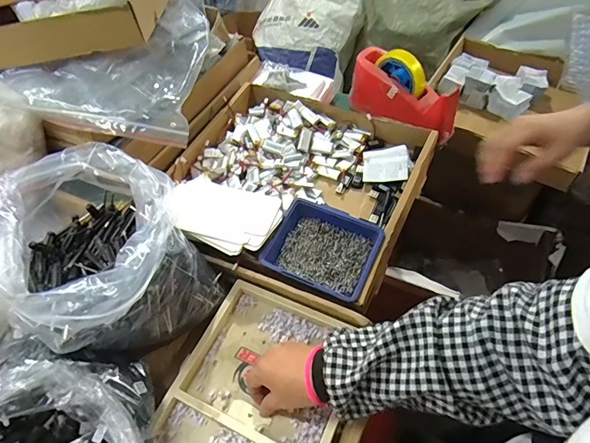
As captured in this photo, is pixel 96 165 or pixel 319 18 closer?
pixel 96 165

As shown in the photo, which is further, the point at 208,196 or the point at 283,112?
the point at 283,112

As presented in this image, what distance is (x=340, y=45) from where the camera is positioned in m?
1.421

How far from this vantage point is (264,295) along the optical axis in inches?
21.51

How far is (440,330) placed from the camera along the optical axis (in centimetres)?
35.0

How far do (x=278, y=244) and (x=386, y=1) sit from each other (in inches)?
48.10

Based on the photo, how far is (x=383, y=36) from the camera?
55.50 inches

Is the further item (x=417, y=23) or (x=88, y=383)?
(x=417, y=23)

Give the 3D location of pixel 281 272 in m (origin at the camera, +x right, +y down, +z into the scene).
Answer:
(-0.017, 0.068, 0.523)

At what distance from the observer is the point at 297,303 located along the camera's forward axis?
0.534m

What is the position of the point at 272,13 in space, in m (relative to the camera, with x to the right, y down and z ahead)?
(-0.083, -0.751, 1.439)

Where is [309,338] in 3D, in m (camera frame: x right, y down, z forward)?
(0.018, 0.153, 0.521)

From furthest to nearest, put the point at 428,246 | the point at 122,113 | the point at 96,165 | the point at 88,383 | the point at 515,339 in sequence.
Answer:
the point at 428,246 → the point at 122,113 → the point at 96,165 → the point at 88,383 → the point at 515,339

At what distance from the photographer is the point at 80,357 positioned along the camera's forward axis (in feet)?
1.479

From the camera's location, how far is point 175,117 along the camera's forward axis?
58.3 centimetres

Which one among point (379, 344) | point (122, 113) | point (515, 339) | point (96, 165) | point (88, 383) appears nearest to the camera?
point (515, 339)

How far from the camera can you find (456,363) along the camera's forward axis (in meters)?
0.333

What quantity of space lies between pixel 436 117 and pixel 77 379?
63.1 cm

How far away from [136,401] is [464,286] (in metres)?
0.973

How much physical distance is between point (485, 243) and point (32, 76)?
1.114 meters

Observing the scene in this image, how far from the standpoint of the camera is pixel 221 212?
0.558m

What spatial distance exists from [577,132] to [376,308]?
0.780 m

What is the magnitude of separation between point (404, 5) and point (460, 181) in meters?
0.754
